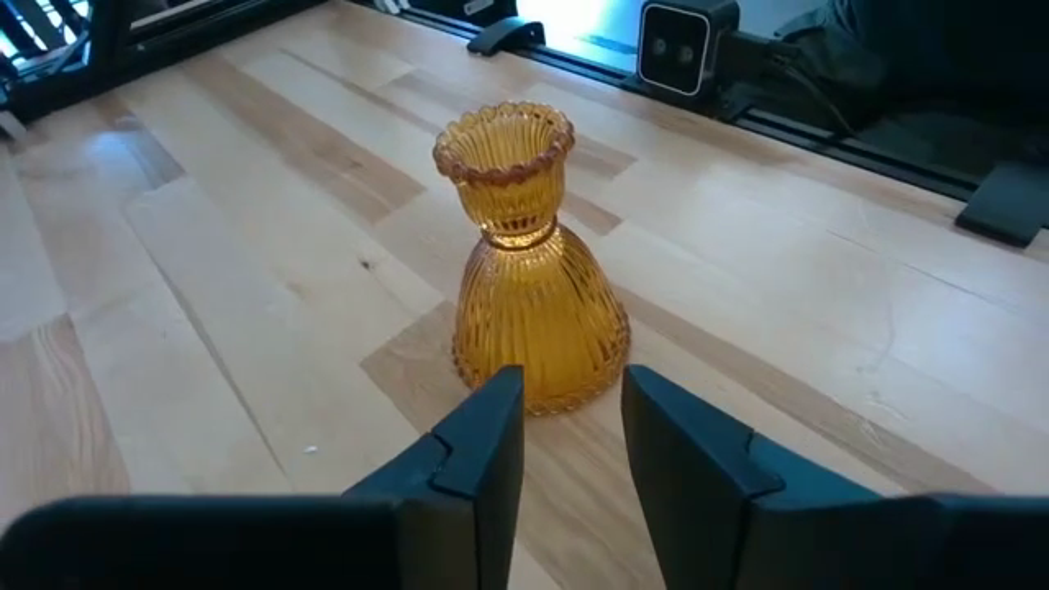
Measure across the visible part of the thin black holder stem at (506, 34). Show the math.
Physical size ~ 5.9 cm
Edge pixels: (469, 43), (541, 26)
Apparent size = sqrt((541 - 469)**2 + (43 - 26)**2) = 74 px
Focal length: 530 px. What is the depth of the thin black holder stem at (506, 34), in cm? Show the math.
Depth = focal length * physical size / apparent size = 530 * 5.9 / 74 = 42.3 cm
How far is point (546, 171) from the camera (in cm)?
14.3
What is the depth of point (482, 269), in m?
0.178
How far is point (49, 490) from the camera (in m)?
0.203
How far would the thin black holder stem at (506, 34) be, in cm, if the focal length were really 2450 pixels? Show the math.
Depth = focal length * physical size / apparent size = 2450 * 5.9 / 74 = 195.3 cm
